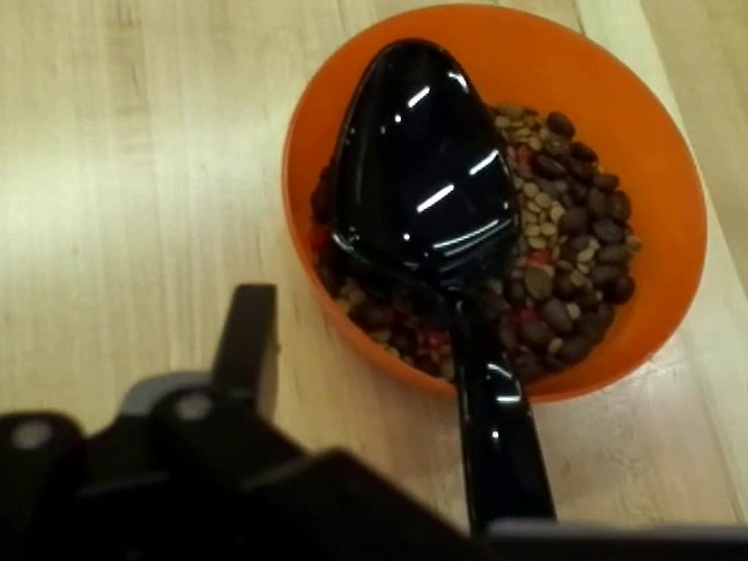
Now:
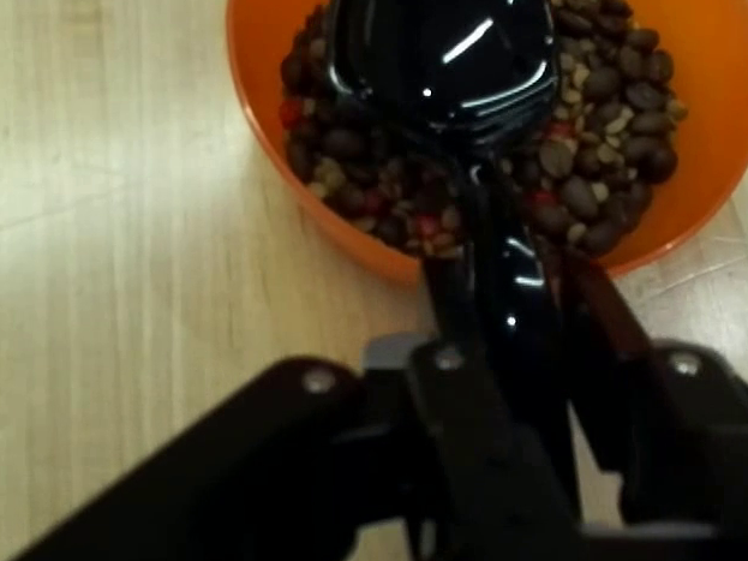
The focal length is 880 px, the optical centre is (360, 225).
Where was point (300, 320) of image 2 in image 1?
[328, 411]
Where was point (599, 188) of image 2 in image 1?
[573, 307]
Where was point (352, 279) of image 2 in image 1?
[368, 377]
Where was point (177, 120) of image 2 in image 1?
[218, 237]
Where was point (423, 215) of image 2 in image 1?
[430, 328]
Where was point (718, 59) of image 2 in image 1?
[667, 205]
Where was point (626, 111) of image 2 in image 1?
[593, 243]
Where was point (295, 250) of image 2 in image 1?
[321, 352]
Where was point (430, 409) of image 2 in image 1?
on the gripper
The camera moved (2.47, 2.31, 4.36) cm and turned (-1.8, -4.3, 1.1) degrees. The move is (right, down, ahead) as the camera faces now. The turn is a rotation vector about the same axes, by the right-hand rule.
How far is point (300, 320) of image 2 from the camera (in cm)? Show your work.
Same point in image 1: (328, 411)
Lens distortion: small
Without the rotation = (328, 411) rotated by (1.8, 4.3, -1.1) degrees = (397, 382)
Parallax in x = 397 − 300 = 97 px
Pixels from centre = 397 − 360 = 37 px
Depth = (focal length × move right − pixels from centre × move ahead) ÷ parallax = (880 × 2.47 − 37 × 4.36) ÷ 97 = (2173.6 − 161.32) ÷ 97 = 2012.28 ÷ 97 = 20.7 cm
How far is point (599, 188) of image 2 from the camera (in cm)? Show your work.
Same point in image 1: (573, 307)
Lens distortion: small
Without the rotation = (573, 307) rotated by (1.8, 4.3, -1.1) degrees = (645, 276)
Parallax in y = 276 − 188 = 88 px
Pixels from centre = 276 − 225 = 51 px
Depth = (focal length × move down − pixels from centre × move ahead) ÷ parallax = (880 × 2.31 − 51 × 4.36) ÷ 88 = (2032.8 − 222.36) ÷ 88 = 1810.44 ÷ 88 = 20.6 cm
